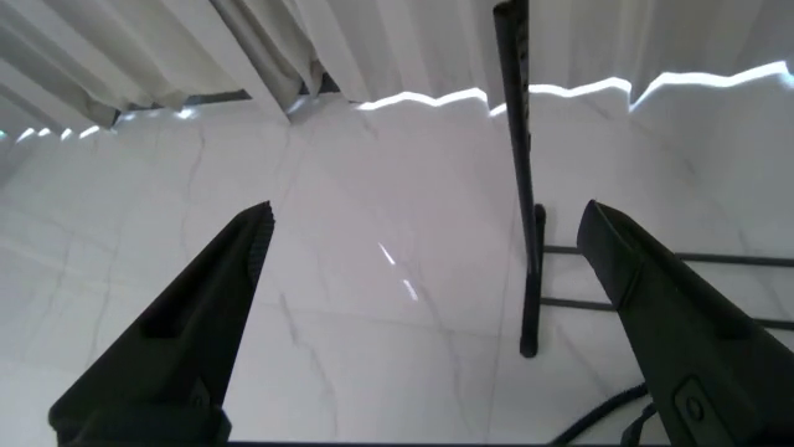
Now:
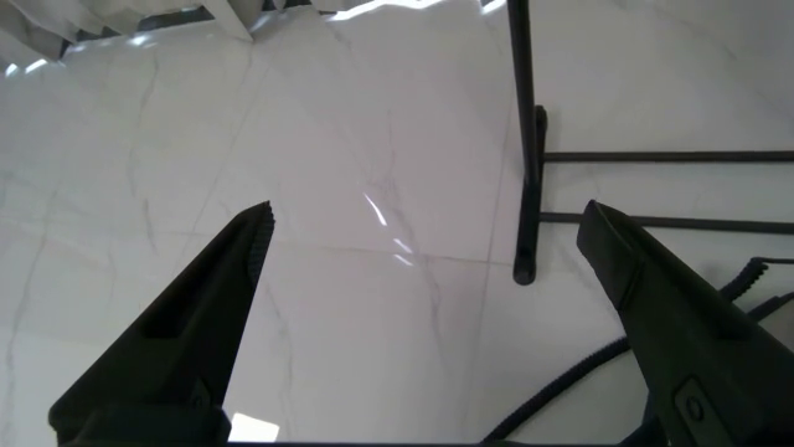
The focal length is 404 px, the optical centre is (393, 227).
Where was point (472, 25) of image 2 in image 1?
[481, 124]
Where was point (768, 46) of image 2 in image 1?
[720, 163]
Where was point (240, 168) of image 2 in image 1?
[283, 241]
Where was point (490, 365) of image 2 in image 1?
[502, 426]
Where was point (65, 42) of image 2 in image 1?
[117, 112]
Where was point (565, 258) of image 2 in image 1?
[562, 338]
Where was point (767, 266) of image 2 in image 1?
hidden
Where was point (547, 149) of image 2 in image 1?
[546, 242]
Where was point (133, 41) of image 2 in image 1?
[179, 114]
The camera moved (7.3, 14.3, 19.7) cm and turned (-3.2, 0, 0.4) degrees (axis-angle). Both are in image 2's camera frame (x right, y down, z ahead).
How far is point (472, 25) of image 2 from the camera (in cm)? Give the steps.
Match in image 1: (481, 124)
Lens distortion: small
Corrected for the turn = (481, 124) rotated by (3.2, 0, -0.4) degrees = (482, 99)
Disparity in y = 99 - 25 = 74 px
Pixels from centre = 99 - 227 = -128 px
Depth = (focal length × move down - pixels from centre × move ahead) / disparity = (404 × 14.3 - (-128) × 19.7) / 74 = (5777.2 - (-2521.6)) / 74 = 8298.8 / 74 = 112.1 cm
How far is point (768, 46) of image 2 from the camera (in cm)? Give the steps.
Match in image 1: (720, 163)
Lens distortion: small
Corrected for the turn = (720, 163) rotated by (3.2, 0, -0.4) degrees = (723, 137)
Disparity in y = 137 - 46 = 91 px
Pixels from centre = 137 - 227 = -90 px
Depth = (focal length × move down - pixels from centre × move ahead) / disparity = (404 × 14.3 - (-90) × 19.7) / 91 = (5777.2 - (-1773)) / 91 = 7550.2 / 91 = 83.0 cm
